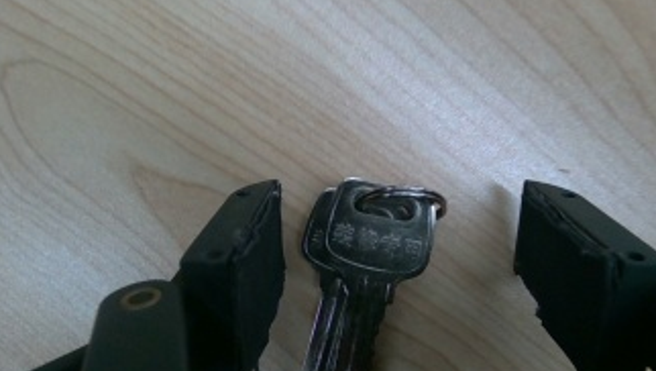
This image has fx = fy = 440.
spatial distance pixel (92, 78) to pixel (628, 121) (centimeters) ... 14
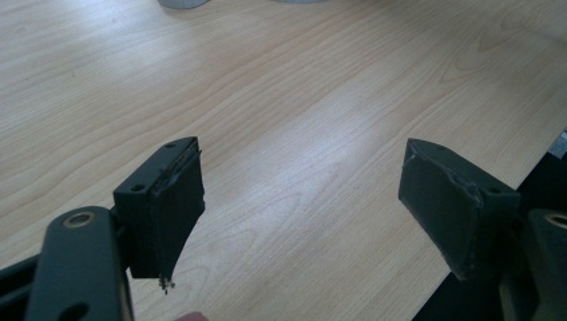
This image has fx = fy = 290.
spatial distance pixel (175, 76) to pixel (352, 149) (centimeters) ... 16
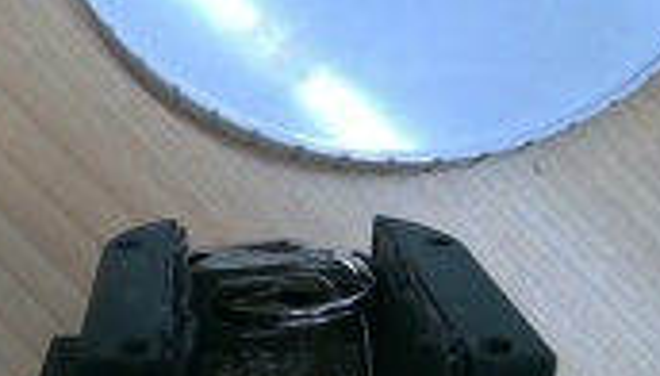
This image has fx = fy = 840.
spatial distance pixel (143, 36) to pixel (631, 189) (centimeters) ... 12
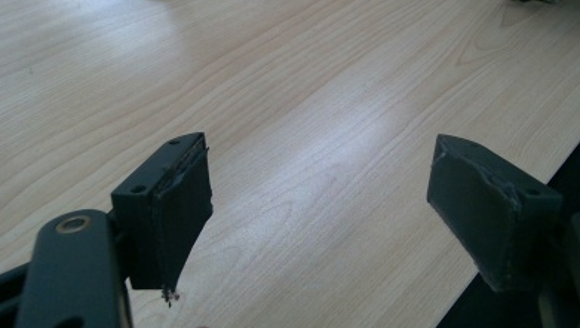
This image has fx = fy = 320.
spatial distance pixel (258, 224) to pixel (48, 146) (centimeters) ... 15
